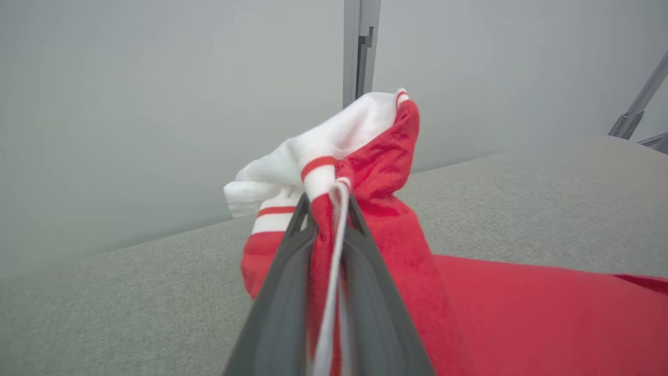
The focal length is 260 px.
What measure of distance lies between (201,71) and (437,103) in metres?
0.484

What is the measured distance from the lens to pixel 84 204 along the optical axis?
47.5cm

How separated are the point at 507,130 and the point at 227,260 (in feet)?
2.538

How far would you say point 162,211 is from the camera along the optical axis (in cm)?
53.5

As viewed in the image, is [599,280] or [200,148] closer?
[599,280]

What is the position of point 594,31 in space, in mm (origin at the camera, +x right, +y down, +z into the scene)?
(627, -361, 584)

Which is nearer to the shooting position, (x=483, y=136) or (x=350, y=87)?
(x=350, y=87)

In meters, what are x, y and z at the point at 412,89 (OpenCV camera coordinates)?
(0.165, -0.194, 0.546)

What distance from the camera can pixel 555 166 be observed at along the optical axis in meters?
0.365

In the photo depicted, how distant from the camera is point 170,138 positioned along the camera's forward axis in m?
0.453

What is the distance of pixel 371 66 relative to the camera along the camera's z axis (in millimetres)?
494

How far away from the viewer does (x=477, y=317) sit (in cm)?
18.2

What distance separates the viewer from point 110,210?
50.0cm

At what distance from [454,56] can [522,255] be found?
0.447 metres

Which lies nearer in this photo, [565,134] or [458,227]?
[458,227]

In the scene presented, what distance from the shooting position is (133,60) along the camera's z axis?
0.371m

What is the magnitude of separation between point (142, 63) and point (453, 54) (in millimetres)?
562

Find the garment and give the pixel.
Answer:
(386, 172)
